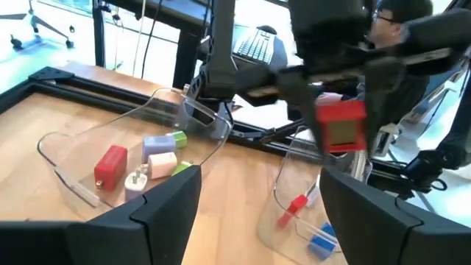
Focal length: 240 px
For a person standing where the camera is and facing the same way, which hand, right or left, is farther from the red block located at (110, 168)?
Right.
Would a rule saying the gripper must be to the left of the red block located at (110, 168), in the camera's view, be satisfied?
No.
